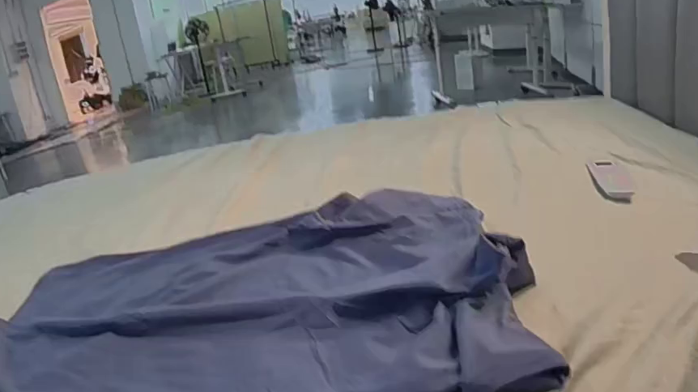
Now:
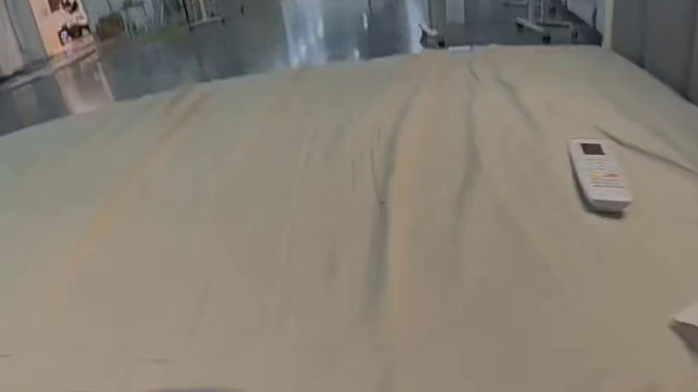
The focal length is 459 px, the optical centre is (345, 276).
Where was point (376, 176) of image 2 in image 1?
[450, 188]
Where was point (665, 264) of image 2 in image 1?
[665, 225]
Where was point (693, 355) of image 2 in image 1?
[693, 270]
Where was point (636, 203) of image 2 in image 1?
[639, 192]
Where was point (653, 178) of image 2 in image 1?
[651, 179]
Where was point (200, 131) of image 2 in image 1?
[288, 166]
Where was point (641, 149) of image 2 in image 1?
[642, 163]
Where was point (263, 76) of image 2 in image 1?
[326, 129]
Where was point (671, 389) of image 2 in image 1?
[682, 286]
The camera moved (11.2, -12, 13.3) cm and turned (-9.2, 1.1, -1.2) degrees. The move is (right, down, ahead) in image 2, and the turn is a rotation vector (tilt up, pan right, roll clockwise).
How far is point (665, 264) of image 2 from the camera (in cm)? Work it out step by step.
Same point in image 1: (665, 225)
Lens distortion: too large to triangulate
Depth ~ 33.4 cm
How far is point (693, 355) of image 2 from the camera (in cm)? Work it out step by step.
Same point in image 1: (693, 270)
Lens distortion: too large to triangulate
Depth ~ 26.5 cm
